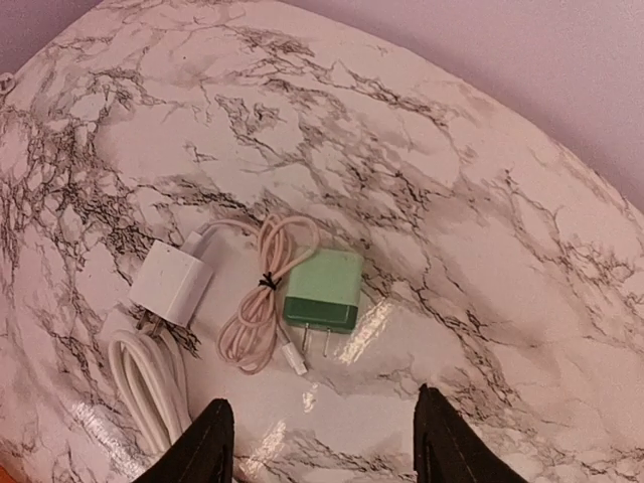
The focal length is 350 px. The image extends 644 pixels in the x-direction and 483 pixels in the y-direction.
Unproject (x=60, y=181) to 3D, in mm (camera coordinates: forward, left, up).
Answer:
(267, 241, 55)

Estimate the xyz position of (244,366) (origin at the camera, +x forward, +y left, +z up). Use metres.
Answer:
(0.201, 0.043, -0.078)

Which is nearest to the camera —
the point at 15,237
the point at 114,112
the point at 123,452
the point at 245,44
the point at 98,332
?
the point at 123,452

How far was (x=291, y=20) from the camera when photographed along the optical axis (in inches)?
13.04

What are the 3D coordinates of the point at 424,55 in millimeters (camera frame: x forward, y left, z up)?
(305, -111, 184)

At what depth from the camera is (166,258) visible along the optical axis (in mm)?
202

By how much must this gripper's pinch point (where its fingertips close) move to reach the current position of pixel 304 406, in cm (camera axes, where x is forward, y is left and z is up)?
(9.7, 0.7, -4.7)

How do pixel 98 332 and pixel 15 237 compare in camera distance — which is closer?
pixel 98 332

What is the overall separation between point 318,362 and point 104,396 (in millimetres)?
153

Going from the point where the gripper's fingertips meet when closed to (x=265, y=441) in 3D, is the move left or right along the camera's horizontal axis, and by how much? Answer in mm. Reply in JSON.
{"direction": "left", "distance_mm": 30}

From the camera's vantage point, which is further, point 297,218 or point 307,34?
point 307,34

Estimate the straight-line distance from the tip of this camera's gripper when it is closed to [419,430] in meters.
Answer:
0.030

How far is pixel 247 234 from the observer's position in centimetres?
23.5

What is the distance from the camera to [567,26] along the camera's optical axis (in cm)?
18.4

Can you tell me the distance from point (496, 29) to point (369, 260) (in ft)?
0.753

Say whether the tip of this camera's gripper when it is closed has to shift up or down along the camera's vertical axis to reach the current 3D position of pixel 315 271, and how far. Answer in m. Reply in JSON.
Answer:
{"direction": "up", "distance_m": 0.034}

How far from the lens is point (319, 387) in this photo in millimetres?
195

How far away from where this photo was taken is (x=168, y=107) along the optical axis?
289mm

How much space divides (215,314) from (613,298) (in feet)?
0.980

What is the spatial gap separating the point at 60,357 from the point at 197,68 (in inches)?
11.43

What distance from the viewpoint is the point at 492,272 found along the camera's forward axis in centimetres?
21.5

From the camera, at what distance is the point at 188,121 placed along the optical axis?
0.279 metres

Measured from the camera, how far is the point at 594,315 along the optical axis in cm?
19.7

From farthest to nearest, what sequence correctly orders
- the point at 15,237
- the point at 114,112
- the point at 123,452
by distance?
1. the point at 114,112
2. the point at 15,237
3. the point at 123,452

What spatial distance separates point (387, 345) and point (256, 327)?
0.265ft

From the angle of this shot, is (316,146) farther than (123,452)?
Yes

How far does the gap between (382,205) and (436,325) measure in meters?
0.089
